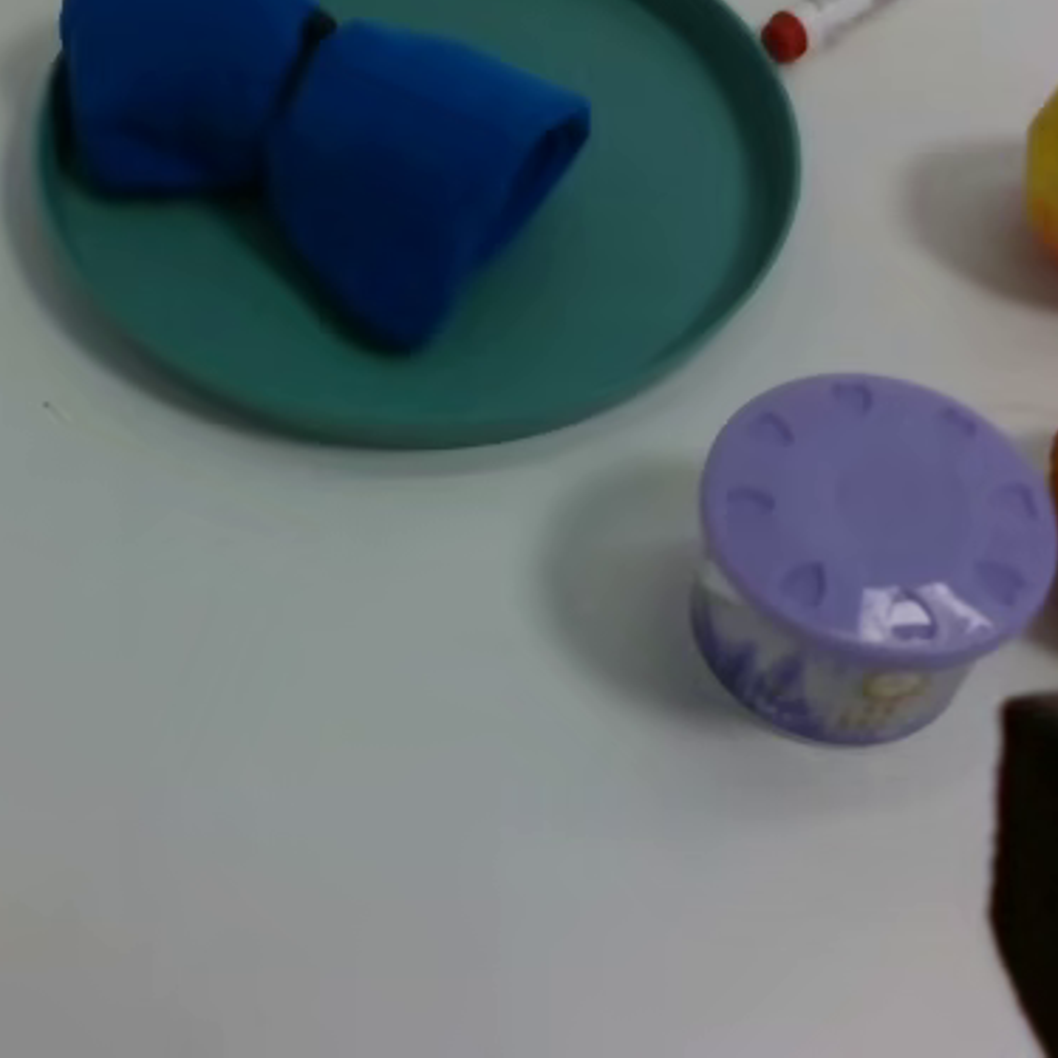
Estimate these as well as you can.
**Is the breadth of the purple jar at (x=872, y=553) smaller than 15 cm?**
yep

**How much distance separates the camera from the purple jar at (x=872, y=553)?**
0.372 m

